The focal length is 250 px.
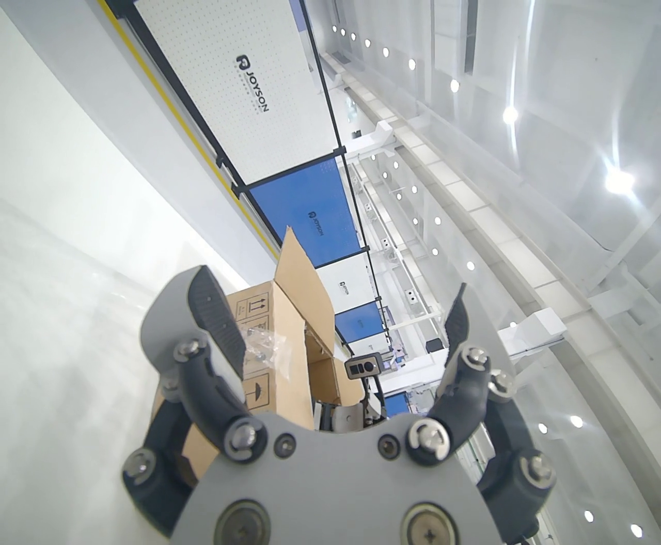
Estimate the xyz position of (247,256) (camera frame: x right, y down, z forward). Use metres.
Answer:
(-0.827, -0.151, 2.289)

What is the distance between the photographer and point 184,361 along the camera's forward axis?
0.072 m

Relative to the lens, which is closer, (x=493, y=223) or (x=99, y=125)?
(x=99, y=125)

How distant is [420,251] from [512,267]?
311.2 centimetres

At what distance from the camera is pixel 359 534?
0.043m

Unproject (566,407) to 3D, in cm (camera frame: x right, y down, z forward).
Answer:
(551.0, 327.5, 548.3)

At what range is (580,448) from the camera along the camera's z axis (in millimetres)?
5133

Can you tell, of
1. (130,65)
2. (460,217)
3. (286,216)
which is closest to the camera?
(130,65)

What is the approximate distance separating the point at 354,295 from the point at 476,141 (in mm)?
6837

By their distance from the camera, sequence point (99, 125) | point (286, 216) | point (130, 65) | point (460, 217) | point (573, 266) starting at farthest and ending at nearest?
1. point (460, 217)
2. point (573, 266)
3. point (286, 216)
4. point (130, 65)
5. point (99, 125)

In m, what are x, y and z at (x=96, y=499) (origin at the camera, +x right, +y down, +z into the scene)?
(-0.211, 0.199, 0.189)

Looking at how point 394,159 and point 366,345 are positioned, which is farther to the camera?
point 394,159

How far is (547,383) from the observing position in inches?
236.78

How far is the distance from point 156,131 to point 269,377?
1.907 meters

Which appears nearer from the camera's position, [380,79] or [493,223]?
[493,223]

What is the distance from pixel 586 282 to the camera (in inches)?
228.36

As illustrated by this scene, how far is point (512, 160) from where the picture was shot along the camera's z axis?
664.2 cm

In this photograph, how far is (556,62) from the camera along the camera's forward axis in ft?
15.450

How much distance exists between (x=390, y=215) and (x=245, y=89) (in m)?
8.147

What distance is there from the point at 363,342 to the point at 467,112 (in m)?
7.628

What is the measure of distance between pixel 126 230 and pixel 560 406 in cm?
852.0

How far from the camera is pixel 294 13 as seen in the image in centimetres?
154.0

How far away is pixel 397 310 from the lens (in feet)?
26.456
